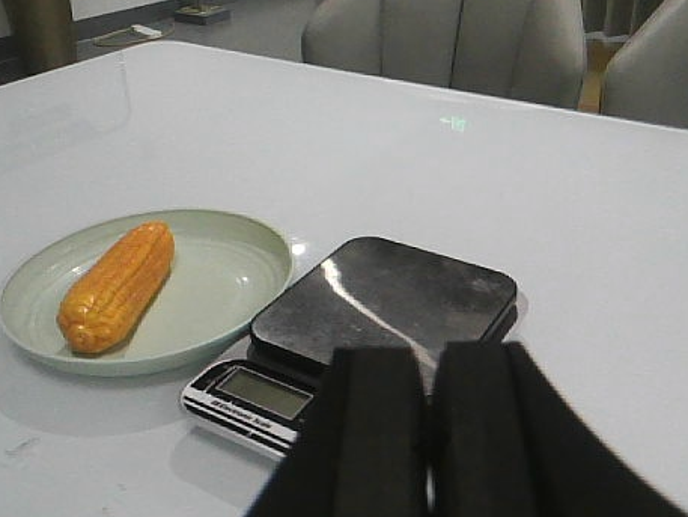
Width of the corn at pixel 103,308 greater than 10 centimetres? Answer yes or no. no
